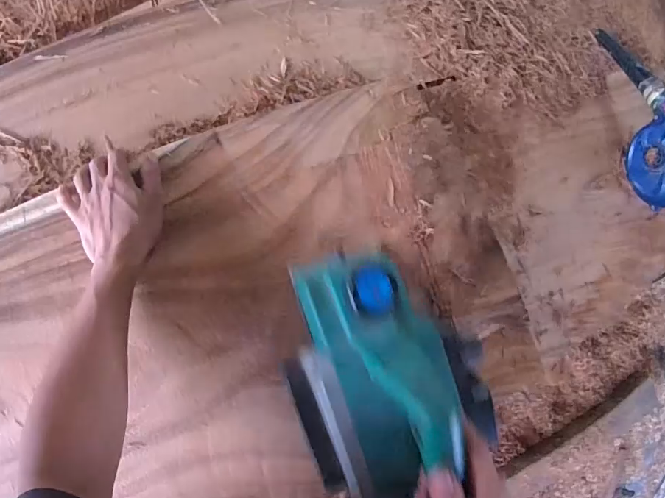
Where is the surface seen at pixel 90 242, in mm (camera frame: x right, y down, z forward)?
(-251, -6, 422)

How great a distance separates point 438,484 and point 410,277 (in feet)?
0.815

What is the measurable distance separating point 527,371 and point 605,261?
247mm

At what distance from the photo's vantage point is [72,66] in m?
0.521

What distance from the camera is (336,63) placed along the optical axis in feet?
1.954

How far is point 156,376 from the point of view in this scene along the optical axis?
1.392ft

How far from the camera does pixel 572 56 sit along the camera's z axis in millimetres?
701

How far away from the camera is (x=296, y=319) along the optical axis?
0.464 metres

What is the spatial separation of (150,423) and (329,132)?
0.383 meters

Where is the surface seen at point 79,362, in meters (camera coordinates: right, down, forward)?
(-0.206, 0.093, 0.319)

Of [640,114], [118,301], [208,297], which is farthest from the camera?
[640,114]

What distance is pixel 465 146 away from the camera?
60.2 cm

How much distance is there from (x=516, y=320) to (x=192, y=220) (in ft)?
1.270

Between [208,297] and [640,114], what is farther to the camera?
[640,114]

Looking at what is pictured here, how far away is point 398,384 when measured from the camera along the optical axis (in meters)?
0.330

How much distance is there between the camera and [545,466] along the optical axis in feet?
4.130

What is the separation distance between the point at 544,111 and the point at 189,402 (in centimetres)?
65.4

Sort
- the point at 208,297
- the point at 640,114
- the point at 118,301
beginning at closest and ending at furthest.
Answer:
the point at 118,301
the point at 208,297
the point at 640,114

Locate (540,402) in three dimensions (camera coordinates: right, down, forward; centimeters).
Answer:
(73.7, 55.5, 143.1)

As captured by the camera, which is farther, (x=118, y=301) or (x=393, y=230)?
(x=393, y=230)

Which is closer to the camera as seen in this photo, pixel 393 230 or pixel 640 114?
pixel 393 230

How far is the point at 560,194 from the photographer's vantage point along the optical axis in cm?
61.7

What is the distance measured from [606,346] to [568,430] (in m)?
0.481
